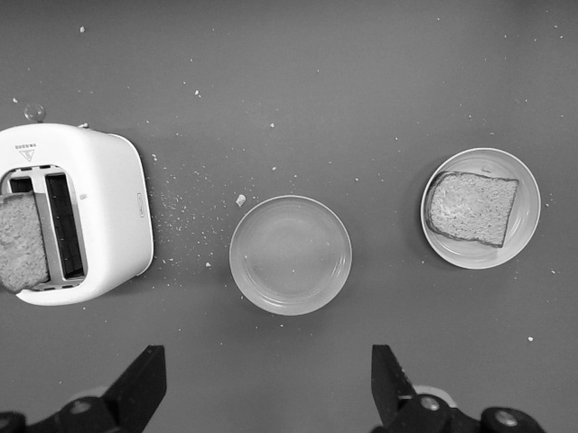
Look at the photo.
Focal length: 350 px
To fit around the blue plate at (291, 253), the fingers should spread 20 cm.
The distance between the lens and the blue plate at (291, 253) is 58 cm.
